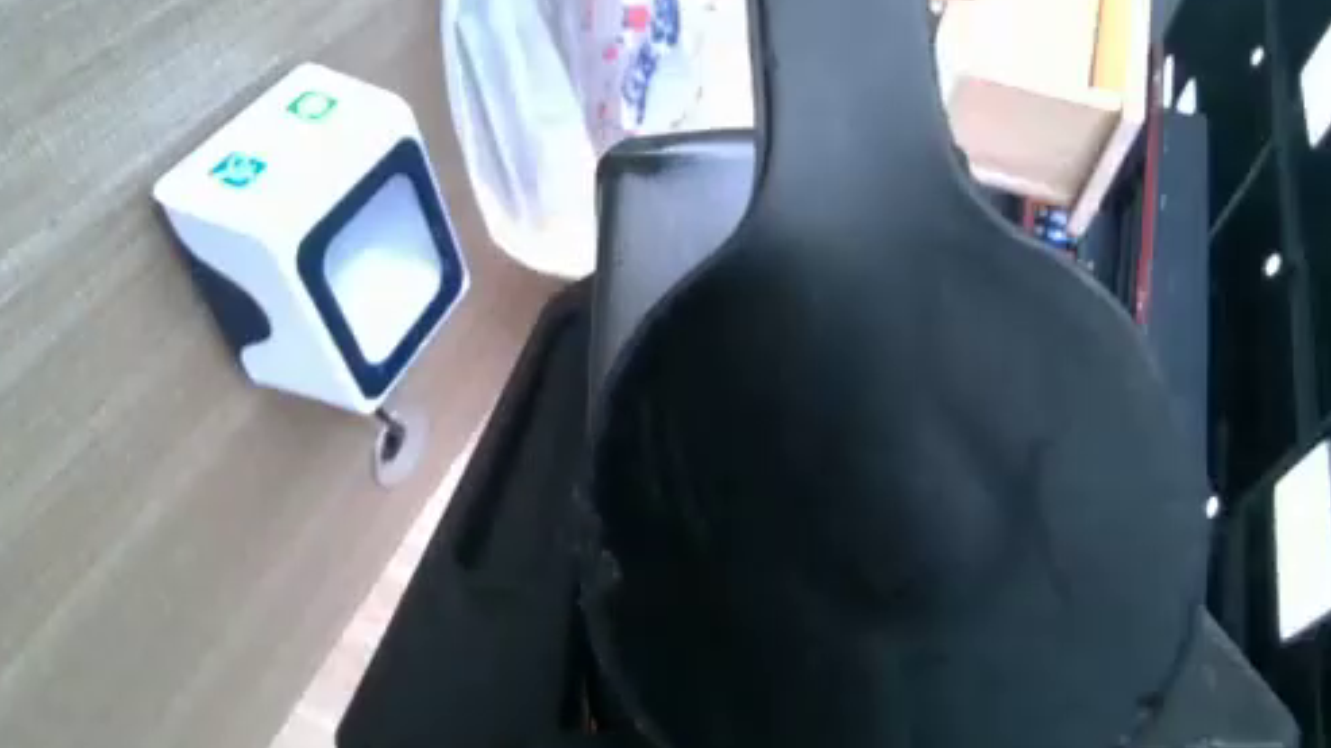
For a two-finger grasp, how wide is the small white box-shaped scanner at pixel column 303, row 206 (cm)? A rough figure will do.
roughly 10 cm
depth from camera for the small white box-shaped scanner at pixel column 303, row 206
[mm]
roughly 323 mm
